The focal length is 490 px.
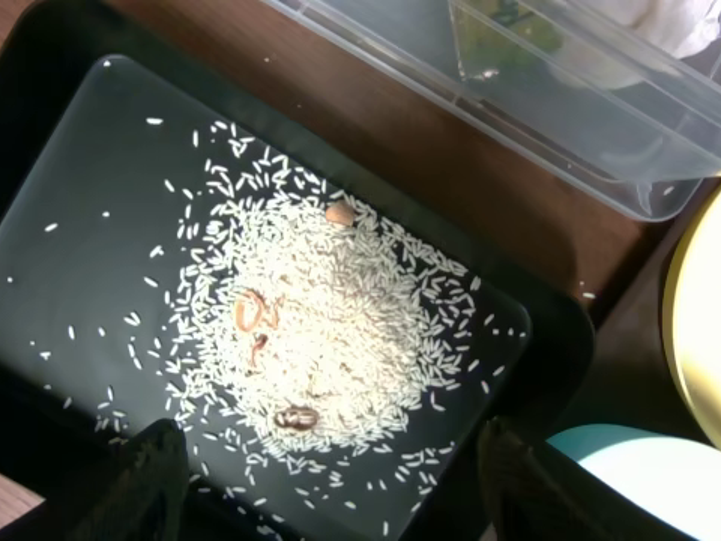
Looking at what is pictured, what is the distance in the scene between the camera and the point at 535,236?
0.247 m

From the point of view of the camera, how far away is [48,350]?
0.225m

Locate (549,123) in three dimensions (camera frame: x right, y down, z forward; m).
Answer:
(0.087, -0.068, 0.232)

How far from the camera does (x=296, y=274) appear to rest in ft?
0.757

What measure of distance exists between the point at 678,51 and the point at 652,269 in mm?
102

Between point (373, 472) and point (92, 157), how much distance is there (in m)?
0.205

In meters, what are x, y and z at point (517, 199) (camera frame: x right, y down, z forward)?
(0.077, -0.035, 0.245)

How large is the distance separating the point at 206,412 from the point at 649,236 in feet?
0.776

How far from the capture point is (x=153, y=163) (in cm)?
22.4

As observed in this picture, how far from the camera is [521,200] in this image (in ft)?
0.805

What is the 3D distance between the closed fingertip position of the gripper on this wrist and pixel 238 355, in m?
0.148

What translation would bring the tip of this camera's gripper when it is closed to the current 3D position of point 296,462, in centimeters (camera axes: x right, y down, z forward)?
(-2.5, 6.1, 14.5)

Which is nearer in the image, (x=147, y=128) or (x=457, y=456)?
(x=147, y=128)

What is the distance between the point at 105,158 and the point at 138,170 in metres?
0.016

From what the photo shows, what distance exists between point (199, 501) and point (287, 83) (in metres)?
0.209

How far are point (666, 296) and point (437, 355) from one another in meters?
0.111

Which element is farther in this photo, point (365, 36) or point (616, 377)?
point (616, 377)

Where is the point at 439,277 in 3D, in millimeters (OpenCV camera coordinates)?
(38, 3, 241)

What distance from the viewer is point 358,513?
0.805 feet

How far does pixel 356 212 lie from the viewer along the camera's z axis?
0.235 m

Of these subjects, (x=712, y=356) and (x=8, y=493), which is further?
(x=712, y=356)

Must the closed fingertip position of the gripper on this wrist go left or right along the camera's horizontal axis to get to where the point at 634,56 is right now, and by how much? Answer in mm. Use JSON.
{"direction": "right", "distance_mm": 86}

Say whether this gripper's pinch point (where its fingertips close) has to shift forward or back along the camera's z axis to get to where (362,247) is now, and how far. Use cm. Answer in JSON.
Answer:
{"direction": "forward", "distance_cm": 14.0}

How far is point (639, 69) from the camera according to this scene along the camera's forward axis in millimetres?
150

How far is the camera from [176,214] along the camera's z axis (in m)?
0.226
